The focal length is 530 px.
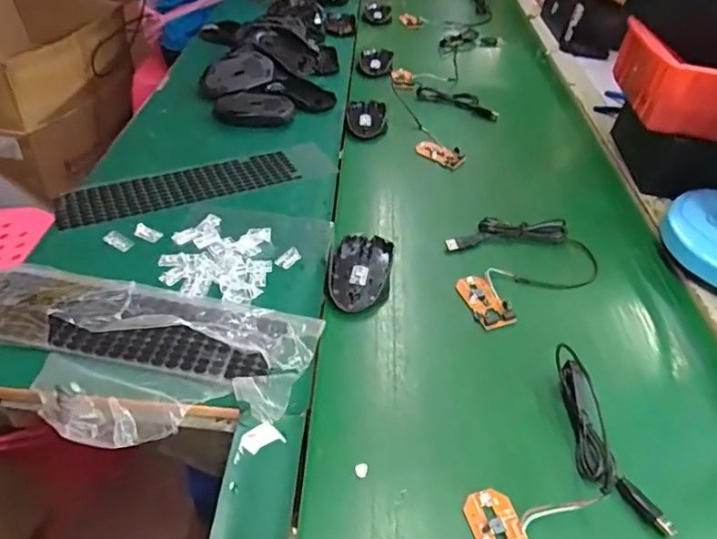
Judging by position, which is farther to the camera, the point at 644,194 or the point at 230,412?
the point at 644,194

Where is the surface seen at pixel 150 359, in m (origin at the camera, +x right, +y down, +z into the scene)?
(-0.174, 0.075, 0.441)

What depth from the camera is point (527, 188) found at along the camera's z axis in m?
0.927

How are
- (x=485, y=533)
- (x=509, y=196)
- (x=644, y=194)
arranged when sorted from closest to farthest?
(x=485, y=533), (x=644, y=194), (x=509, y=196)

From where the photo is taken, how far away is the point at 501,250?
24.36 inches

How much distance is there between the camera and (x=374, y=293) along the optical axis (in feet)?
1.741

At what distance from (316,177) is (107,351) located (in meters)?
0.336

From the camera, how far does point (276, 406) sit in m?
0.419

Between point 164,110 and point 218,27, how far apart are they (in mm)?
337

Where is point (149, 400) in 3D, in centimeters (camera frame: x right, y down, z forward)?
(-16.6, 10.4, 41.9)

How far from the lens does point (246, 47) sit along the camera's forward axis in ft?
2.853

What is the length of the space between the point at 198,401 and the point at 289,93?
0.570 m

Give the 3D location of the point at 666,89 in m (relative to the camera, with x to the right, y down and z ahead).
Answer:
(0.376, -0.219, 0.644)

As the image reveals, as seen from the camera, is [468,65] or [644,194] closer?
[644,194]

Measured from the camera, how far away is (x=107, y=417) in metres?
0.410

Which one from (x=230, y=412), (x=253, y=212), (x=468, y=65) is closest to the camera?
(x=230, y=412)

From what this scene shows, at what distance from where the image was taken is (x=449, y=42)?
3.673ft

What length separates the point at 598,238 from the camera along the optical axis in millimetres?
936

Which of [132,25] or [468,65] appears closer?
[468,65]

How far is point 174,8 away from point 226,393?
128.8cm

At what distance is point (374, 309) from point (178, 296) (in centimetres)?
18.7

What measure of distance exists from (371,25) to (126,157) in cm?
71.9

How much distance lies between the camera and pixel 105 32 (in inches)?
62.31
